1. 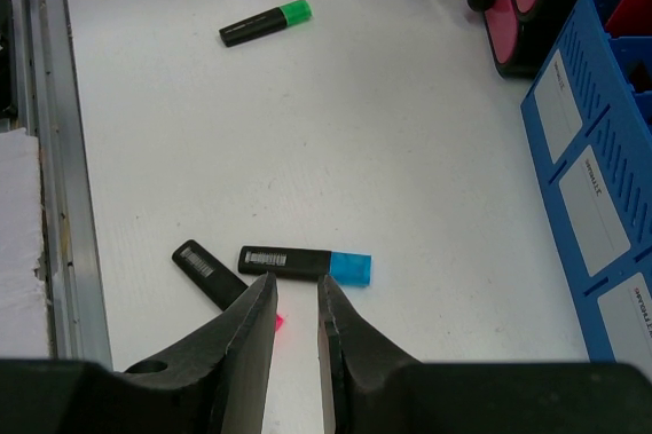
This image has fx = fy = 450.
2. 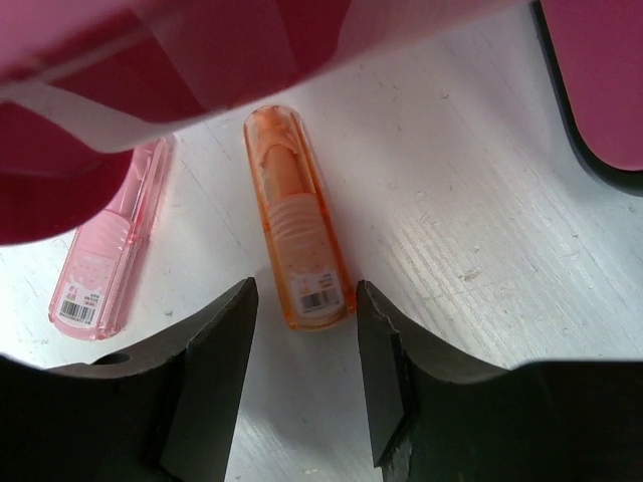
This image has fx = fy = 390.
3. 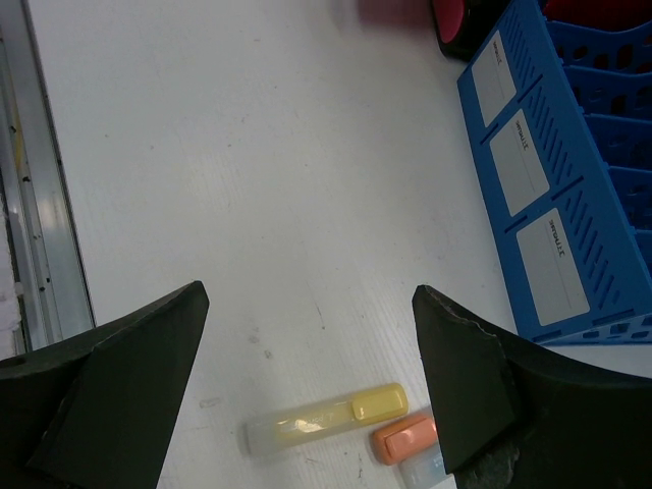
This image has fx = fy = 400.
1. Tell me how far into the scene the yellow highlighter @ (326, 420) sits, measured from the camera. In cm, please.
27.8
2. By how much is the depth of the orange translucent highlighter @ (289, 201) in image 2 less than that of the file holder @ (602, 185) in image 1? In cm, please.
17.6
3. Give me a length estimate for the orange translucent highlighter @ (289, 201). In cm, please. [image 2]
8.5
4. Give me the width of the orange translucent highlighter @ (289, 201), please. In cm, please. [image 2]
2.5
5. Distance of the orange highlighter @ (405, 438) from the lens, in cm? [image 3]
28.0
